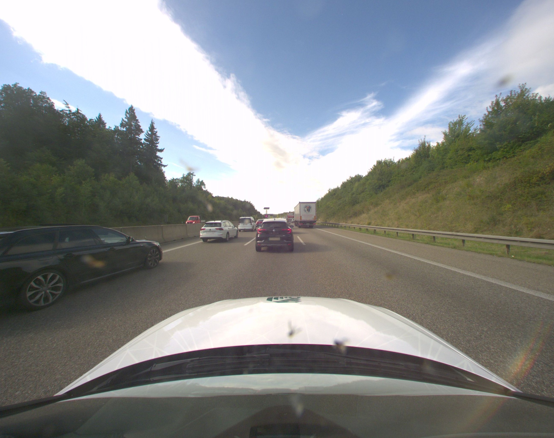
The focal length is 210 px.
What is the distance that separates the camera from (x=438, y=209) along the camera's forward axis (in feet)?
63.7

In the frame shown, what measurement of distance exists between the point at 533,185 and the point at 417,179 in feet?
71.1

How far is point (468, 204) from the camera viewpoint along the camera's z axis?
16.8 metres

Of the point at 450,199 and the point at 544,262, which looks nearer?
the point at 544,262

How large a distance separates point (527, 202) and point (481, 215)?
7.54 feet

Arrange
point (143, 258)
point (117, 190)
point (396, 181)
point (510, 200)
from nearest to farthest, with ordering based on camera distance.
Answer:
point (143, 258) → point (510, 200) → point (396, 181) → point (117, 190)

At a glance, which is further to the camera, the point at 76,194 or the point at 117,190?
the point at 117,190

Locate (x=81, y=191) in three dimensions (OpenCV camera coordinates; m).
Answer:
(-30.08, -3.91, 31.25)

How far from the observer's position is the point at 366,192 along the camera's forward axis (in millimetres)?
49669

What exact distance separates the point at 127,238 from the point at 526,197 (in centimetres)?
2008

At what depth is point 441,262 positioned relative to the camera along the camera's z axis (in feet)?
22.5

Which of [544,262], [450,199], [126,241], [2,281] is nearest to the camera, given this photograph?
[2,281]

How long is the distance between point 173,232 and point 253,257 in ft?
32.1

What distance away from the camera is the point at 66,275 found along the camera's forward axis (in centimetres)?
401

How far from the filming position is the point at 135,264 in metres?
5.85

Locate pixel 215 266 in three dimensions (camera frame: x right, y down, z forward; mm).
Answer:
(-2101, 1555, 6700)

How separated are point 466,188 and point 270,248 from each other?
68.6ft

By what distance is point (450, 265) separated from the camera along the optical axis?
6438 millimetres

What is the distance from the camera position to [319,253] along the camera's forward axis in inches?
351

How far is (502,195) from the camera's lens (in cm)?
1470

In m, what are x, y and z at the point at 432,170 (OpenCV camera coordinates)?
(23.54, -7.26, 32.10)

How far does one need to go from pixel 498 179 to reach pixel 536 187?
5738 mm
